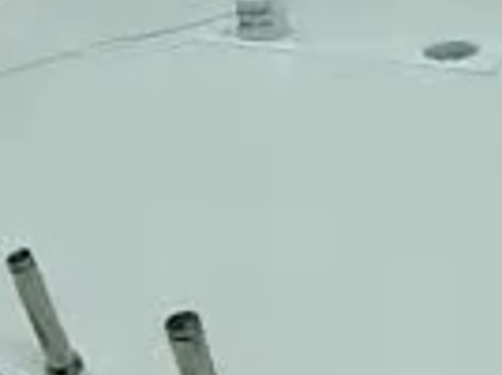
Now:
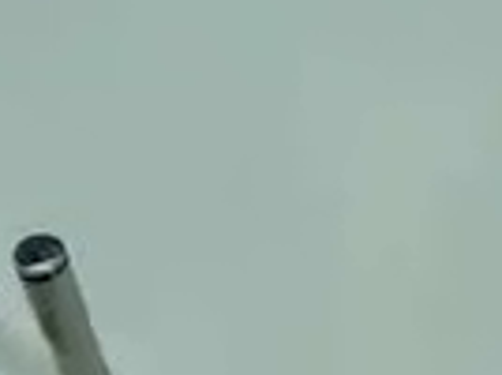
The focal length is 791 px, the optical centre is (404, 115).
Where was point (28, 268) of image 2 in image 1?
[176, 333]
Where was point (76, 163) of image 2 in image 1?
[169, 289]
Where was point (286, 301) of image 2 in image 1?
[343, 358]
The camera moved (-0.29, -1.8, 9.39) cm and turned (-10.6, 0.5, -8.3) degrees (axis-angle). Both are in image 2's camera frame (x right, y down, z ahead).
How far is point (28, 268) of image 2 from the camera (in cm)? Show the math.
In image 1: (176, 333)
Lens distortion: too large to triangulate
Depth ≈ 14.3 cm
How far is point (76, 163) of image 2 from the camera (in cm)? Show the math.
In image 1: (169, 289)
Lens distortion: too large to triangulate
Depth ≈ 26.0 cm
